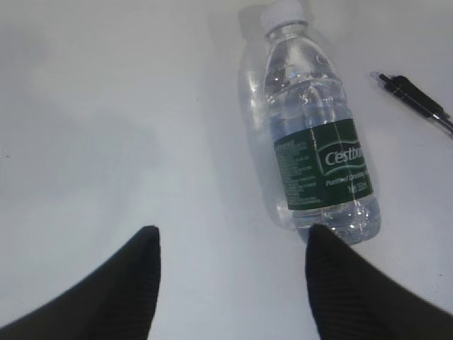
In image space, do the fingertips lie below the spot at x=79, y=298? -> No.
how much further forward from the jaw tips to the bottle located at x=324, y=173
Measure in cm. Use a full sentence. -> Projected onto the approach axis, the distance from the fingertips to the bottle comes to 11.1 cm.
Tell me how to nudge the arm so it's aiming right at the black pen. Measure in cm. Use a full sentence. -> Lining the jaws up with the black pen requires a translation of 13.5 cm to the right and 2.6 cm up.
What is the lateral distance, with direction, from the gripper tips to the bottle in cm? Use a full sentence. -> The horizontal offset in the image from the tool tip to the bottle is 6.2 cm to the right.
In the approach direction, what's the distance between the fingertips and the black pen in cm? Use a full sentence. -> Only counting the approach direction, the black pen is forward of the fingertip plane by 18.4 cm.
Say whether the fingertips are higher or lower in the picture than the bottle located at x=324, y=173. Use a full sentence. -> The fingertips are lower in the picture.
